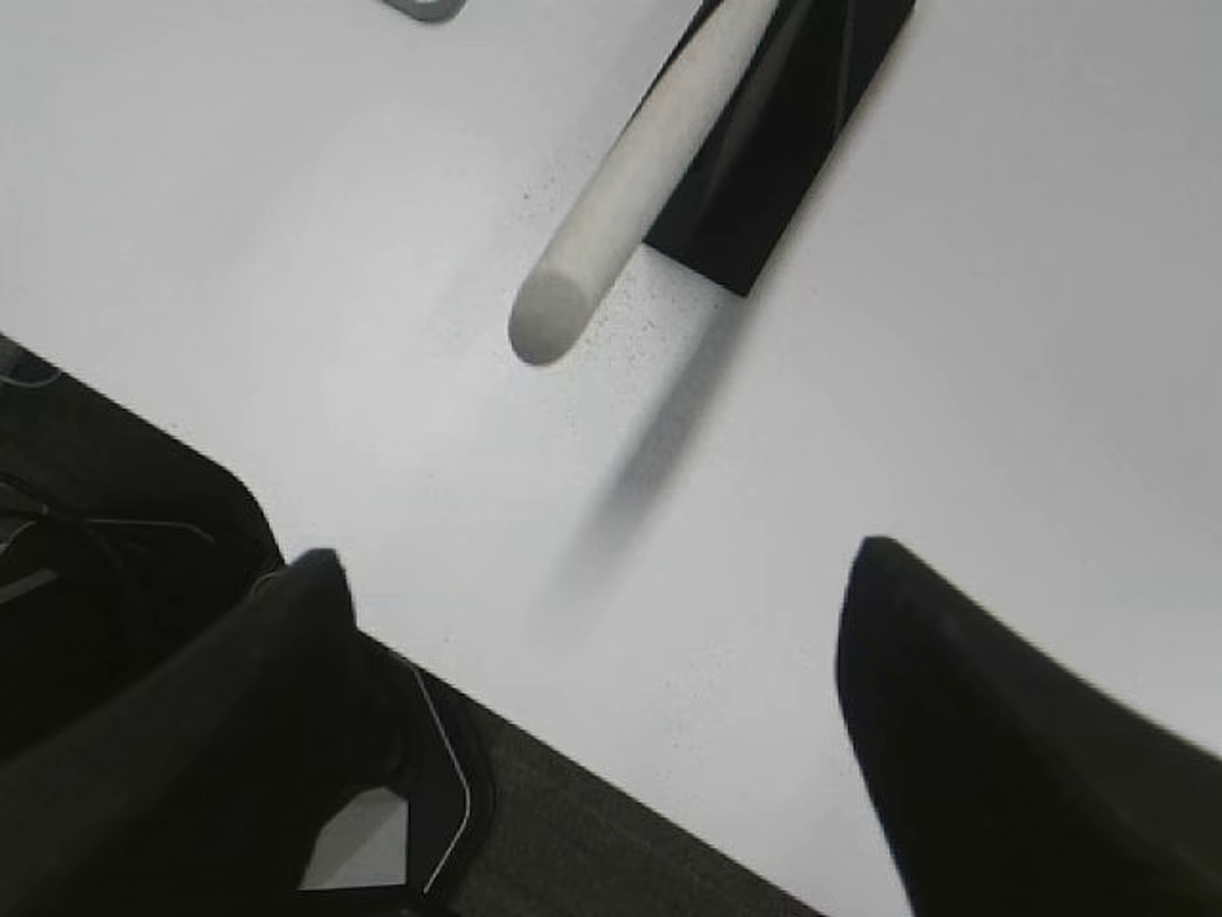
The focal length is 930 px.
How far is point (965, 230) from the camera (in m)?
0.38
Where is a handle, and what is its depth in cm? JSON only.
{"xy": [638, 176], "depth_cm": 22.3}
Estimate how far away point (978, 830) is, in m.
0.09
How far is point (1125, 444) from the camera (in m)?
0.37
